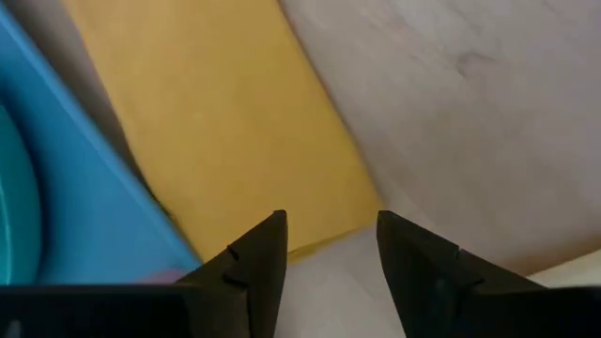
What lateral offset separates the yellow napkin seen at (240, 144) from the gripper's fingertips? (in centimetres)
Close to 4.2 centimetres to the left.
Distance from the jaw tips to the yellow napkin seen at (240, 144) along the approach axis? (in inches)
2.1 inches ahead.
